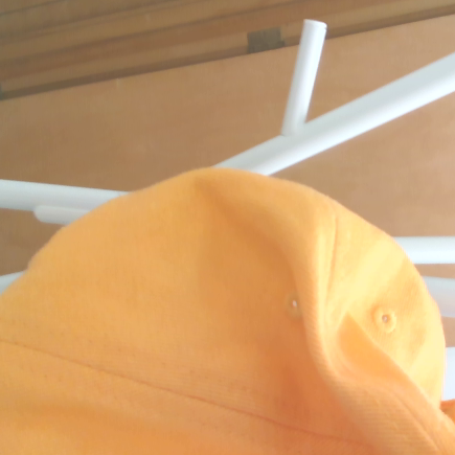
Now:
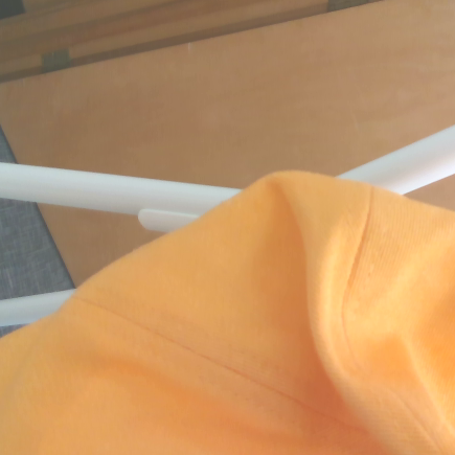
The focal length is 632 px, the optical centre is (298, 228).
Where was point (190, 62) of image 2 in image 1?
[119, 96]
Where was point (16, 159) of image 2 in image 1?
out of view
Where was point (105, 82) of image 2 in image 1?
[35, 114]
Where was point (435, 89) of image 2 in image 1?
hidden
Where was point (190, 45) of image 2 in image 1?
[119, 81]
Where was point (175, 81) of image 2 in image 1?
[104, 113]
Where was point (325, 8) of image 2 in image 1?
[245, 51]
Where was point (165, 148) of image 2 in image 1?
[95, 176]
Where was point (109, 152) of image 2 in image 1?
[39, 180]
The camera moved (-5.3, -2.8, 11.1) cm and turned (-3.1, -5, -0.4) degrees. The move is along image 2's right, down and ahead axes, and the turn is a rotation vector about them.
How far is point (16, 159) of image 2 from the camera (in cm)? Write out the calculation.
Same point in image 1: out of view, so can't triangulate
Depth by eye ≈ 171.3 cm
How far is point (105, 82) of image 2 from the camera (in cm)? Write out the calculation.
Same point in image 1: (35, 114)
Lens distortion: small
Without the rotation = (35, 114) rotated by (3.1, 5, 0.4) degrees = (96, 81)
Disparity in x = 96 - 105 = -9 px, too small to triangulate
Depth by eye ≈ 155.9 cm
